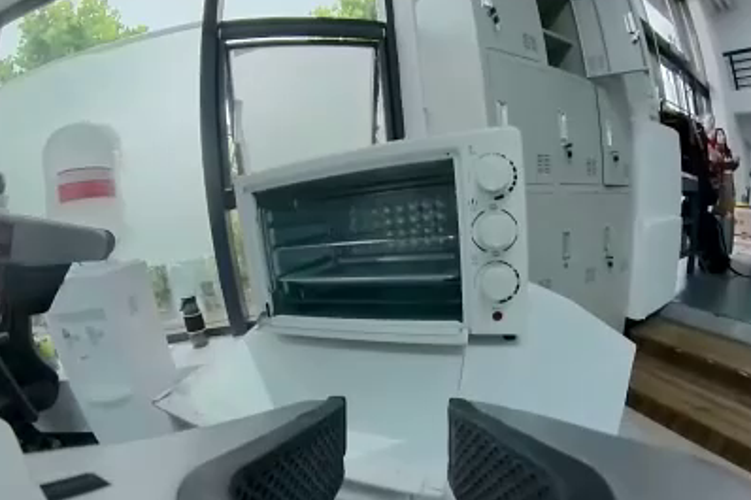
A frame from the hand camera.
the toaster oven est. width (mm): 253
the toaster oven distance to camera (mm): 610
